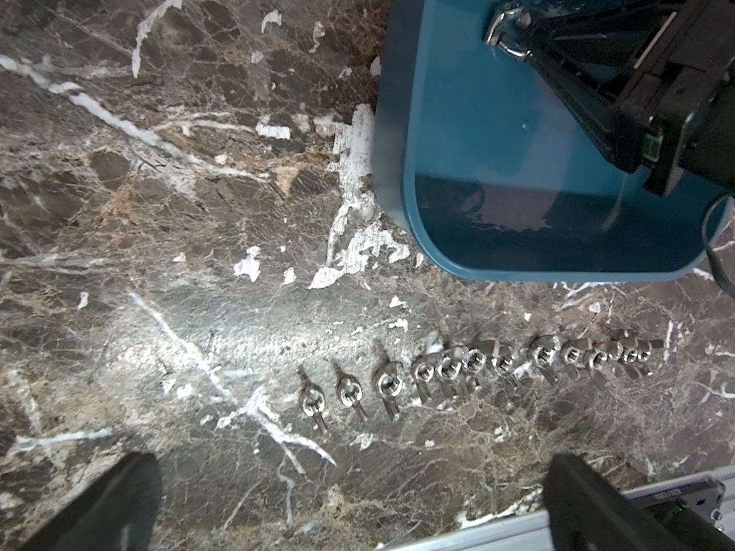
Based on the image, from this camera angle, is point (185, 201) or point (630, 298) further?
point (630, 298)

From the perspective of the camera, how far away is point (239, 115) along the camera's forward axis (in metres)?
0.203

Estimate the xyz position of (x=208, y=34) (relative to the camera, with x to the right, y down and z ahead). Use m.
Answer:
(-0.077, -0.108, 0.187)

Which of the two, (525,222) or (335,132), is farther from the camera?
(525,222)

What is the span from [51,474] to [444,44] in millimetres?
304

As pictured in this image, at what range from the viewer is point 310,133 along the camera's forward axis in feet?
0.720

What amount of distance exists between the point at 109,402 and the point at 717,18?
1.077 ft

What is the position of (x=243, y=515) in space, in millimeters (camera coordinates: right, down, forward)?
(-79, 140, 268)

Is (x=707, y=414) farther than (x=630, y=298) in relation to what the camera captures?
Yes

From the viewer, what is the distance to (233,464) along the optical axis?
0.839 feet

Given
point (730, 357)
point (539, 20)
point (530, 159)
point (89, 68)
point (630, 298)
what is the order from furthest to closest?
point (730, 357), point (630, 298), point (530, 159), point (539, 20), point (89, 68)

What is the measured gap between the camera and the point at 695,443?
0.472 metres

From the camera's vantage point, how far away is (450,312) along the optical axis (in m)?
0.291

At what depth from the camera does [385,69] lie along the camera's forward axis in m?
0.209

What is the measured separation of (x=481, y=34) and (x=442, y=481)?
0.296 metres

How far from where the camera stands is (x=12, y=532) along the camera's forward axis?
0.704ft

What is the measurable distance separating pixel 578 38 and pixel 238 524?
0.337 meters

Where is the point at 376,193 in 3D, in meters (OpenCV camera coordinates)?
(0.004, -0.044, 0.232)

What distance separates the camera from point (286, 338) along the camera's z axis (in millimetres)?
247

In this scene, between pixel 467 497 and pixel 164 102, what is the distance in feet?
1.112

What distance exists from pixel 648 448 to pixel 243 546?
0.393 meters

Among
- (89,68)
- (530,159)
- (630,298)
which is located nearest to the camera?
(89,68)

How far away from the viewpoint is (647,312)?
38.0 cm
